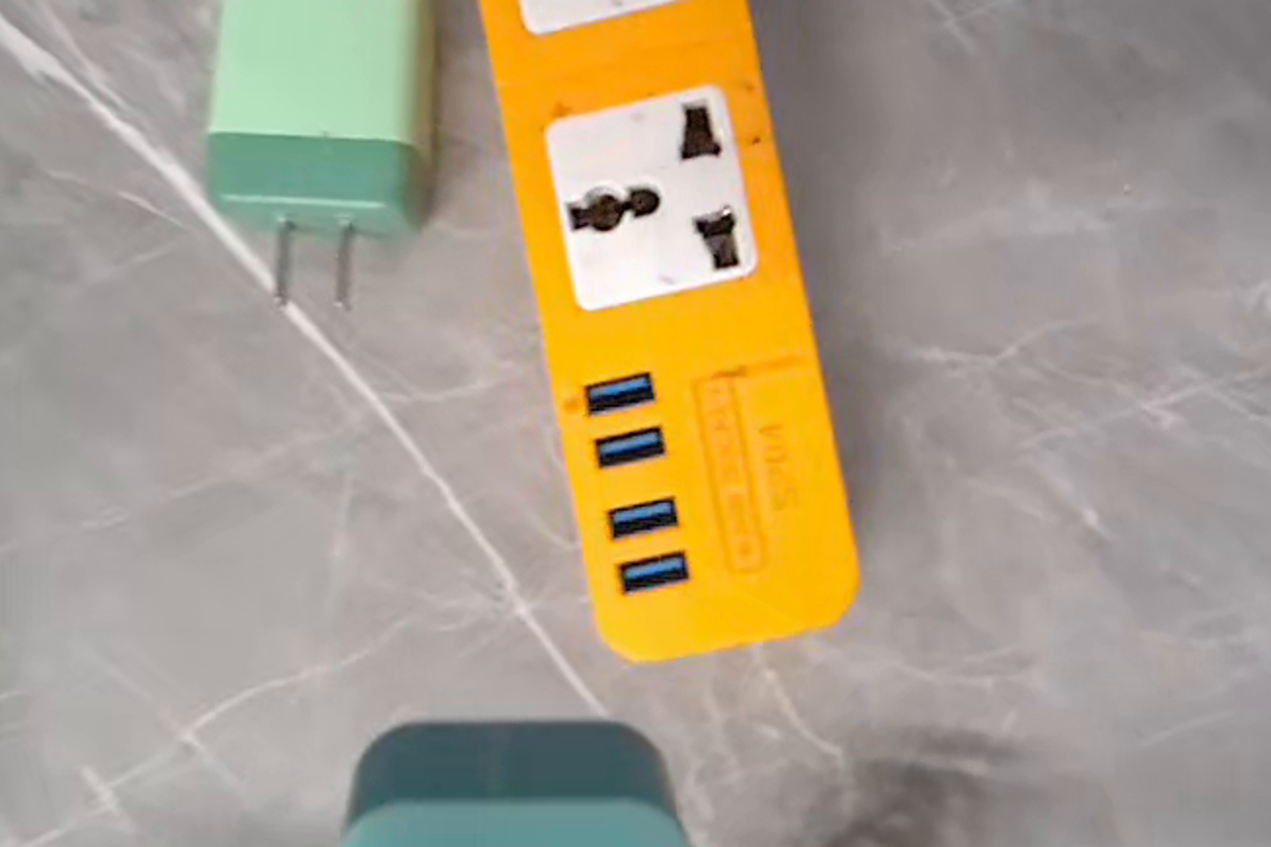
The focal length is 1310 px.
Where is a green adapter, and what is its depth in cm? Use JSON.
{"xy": [315, 114], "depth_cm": 25.8}
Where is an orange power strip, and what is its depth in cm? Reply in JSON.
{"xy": [654, 212], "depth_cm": 24.5}
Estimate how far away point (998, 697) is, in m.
0.263
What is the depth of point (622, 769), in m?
0.101
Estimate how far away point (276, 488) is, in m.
0.283
